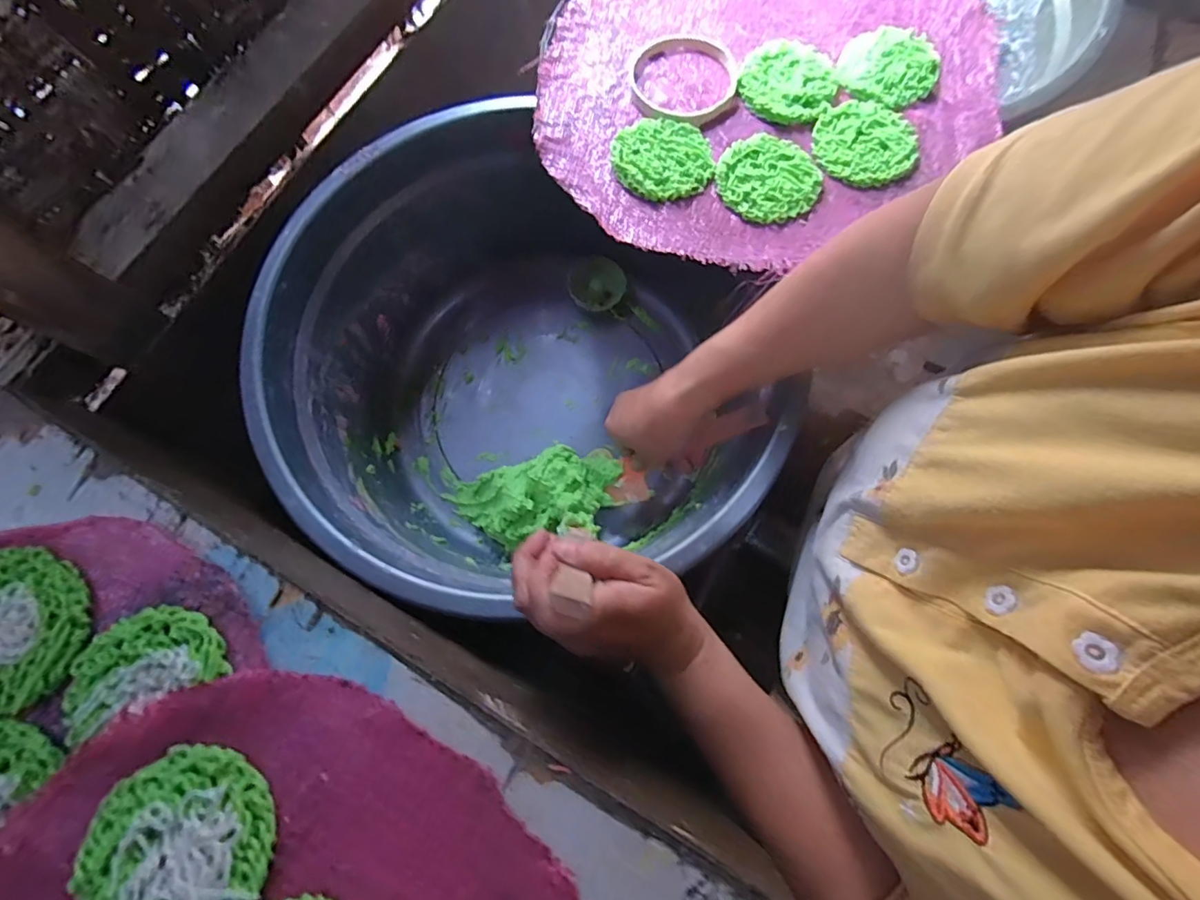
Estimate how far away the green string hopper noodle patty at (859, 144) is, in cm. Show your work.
Edges: (812, 144), (919, 144)
Real size ≈ 8.5 cm
Size in the image = 919 − 812 = 107 px
Focal length ≈ 520 px
Depth = focal length × real size / size in the image = 520 × 8.5 / 107 = 41.3 cm
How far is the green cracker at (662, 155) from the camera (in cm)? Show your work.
Edges: (610, 160), (714, 160)
Real size ≈ 8.0 cm
Size in the image = 714 − 610 = 104 px
Depth = focal length × real size / size in the image = 520 × 8.0 / 104 = 40.0 cm
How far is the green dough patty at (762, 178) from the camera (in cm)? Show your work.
Edges: (714, 178), (824, 178)
Real size ≈ 8.5 cm
Size in the image = 824 − 714 = 110 px
Depth = focal length × real size / size in the image = 520 × 8.5 / 110 = 40.2 cm
